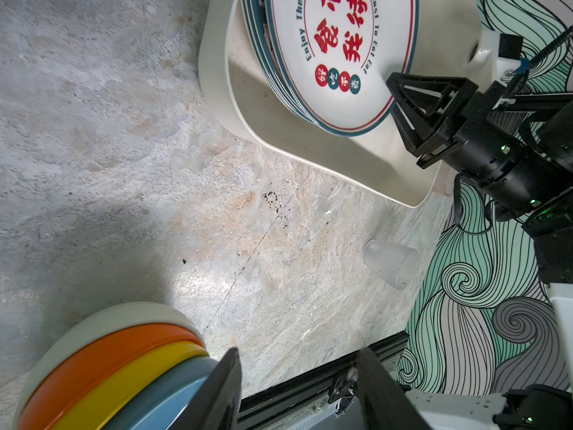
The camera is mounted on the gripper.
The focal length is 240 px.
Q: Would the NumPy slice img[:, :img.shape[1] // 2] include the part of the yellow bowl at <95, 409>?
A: yes
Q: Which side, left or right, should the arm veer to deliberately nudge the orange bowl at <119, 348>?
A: left
